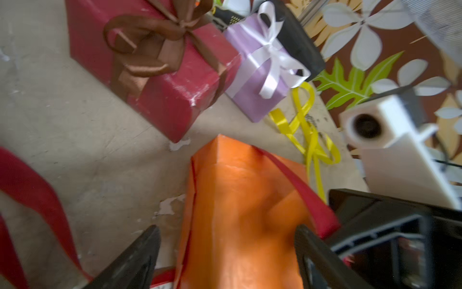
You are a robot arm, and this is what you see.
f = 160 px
Is the pointing axis of your fingers within 5 centimeters of the orange gift box @ 246,209?
a) No b) Yes
b
How much more forward travel do the fingers need to be level with the tied white bow @ 284,66?
a) 22.2 centimeters b) 12.7 centimeters c) 68.2 centimeters d) 38.9 centimeters
a
What lateral offset separates the tied white bow @ 284,66 from the gripper's fingertips?
a) 8.8 centimeters to the right b) 8.8 centimeters to the left
a
how far is the orange gift box @ 246,209 in front of gripper along the direction its pointing
a) 1.9 centimeters b) 3.3 centimeters
b
would 20 centimeters of forward travel leave the gripper short of the tied brown bow @ 150,44
a) No b) Yes
a
how far left or right do the fingers have to go to be in line with the tied brown bow @ 150,44
a) 7.0 centimeters to the right b) 7.0 centimeters to the left
b
